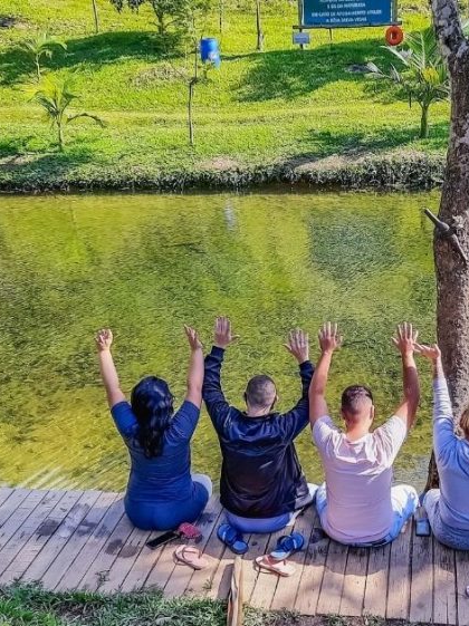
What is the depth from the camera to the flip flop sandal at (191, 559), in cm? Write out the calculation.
Edge pixels: (175, 548), (209, 565)
Real size parallel to the image plane ≈ 22.7 cm
Size in the image = √((209 − 175)² + (565 − 548)²) = 38 px
Focal length ≈ 730 px
Distance = focal length × real size ÷ size in the image = 730 × 22.7 ÷ 38 = 436.1 cm
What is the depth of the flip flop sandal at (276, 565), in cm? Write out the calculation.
Edge pixels: (254, 561), (294, 570)
Real size parallel to the image plane ≈ 24.2 cm
Size in the image = √((294 − 254)² + (570 − 561)²) = 41 px
Distance = focal length × real size ÷ size in the image = 730 × 24.2 ÷ 41 = 430.9 cm
